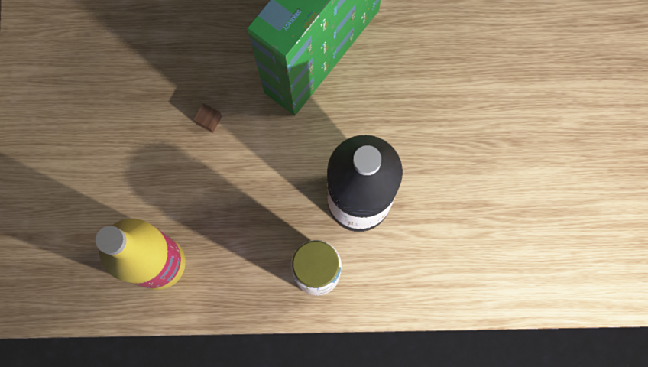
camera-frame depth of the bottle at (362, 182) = 108.1cm
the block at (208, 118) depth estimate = 135.0cm
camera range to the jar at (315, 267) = 119.4cm
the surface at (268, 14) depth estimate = 110.0cm
